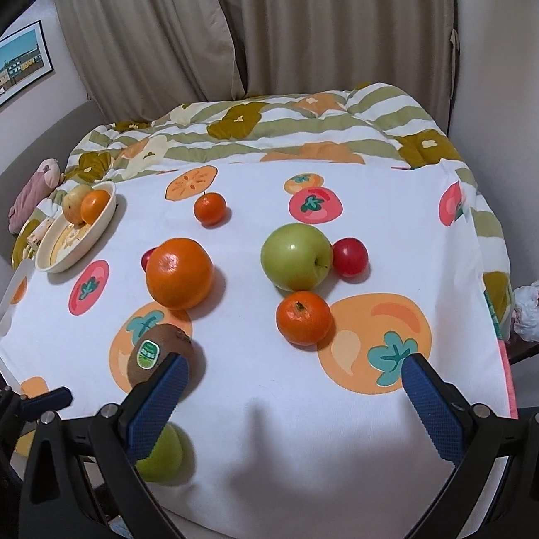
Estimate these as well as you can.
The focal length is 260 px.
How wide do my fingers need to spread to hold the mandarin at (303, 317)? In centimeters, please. 3.6 centimeters
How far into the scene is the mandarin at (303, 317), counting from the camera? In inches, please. 6.6 inches
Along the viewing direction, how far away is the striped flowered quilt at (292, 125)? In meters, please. 0.691 meters
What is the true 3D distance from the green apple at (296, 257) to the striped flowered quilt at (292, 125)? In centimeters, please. 70.4 centimeters
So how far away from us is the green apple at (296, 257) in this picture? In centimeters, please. 17.6 centimeters
